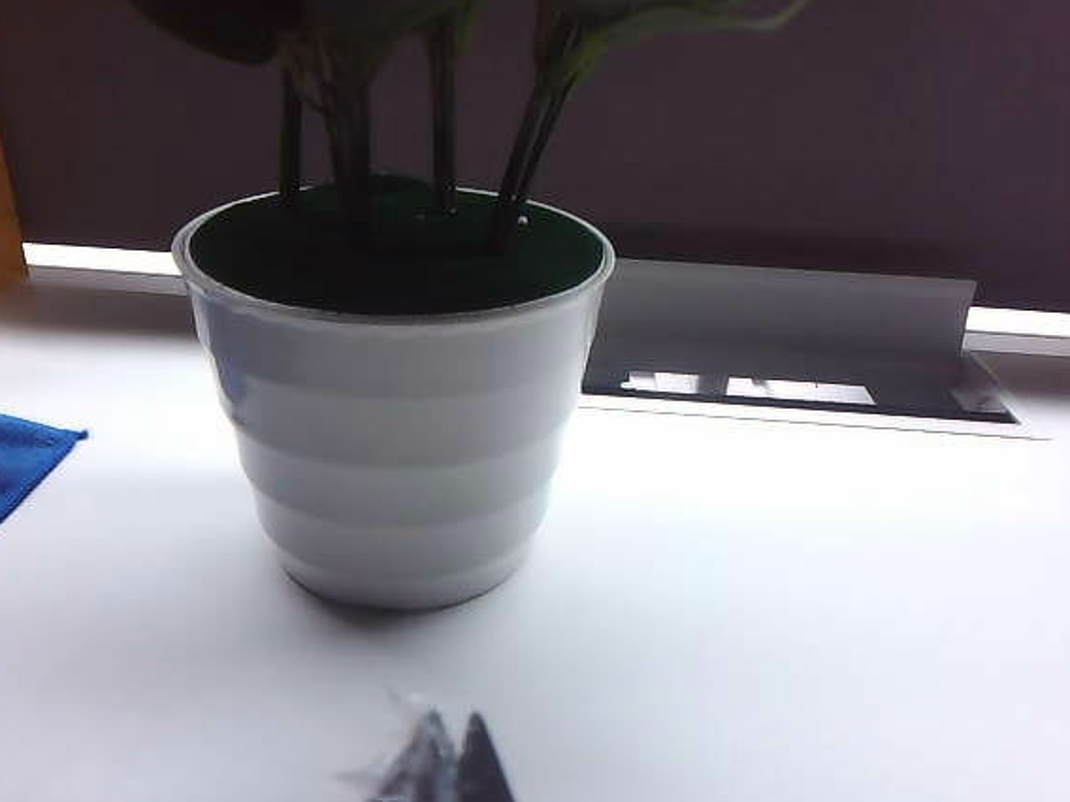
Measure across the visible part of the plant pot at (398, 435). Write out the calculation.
Physical span ≈ 12.6 cm
Edges: (223, 401), (574, 408)
Apparent span = √((574 − 223)² + (408 − 401)²) = 351 px
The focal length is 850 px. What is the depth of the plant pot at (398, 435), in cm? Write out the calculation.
Distance = focal length × physical span / apparent span = 850 × 12.6 / 351 = 30.5 cm
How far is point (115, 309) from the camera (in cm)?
59.1
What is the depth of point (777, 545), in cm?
38.5
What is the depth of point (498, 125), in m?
0.548
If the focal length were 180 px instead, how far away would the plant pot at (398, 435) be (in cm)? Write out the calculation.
Distance = focal length × physical span / apparent span = 180 × 12.6 / 351 = 6.5 cm
